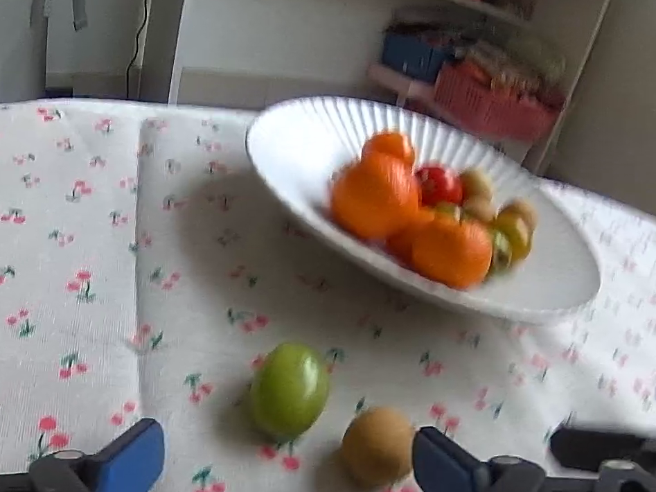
Should the camera swing left or right to bring the patterned cloth located at x=23, y=280 toward the centre of the view? -> left
The patterned cloth located at x=23, y=280 sits toward which compass direction, west or east, if this photo was taken with the camera level and looking south? -> east
From the camera's view, does putting your hand on the left side of the green lime-like fruit located at x=289, y=390 and pushing move the green lime-like fruit located at x=289, y=390 toward the red tomato located at x=439, y=181? -> yes
Which word wrongly describes where the green lime-like fruit located at x=289, y=390 is relative to the red tomato located at x=439, y=181, left or right? -> right
If the image is revealed gradually from the bottom up, which of the green lime-like fruit located at x=289, y=390 or the red tomato located at x=439, y=181 appears first? -> the green lime-like fruit
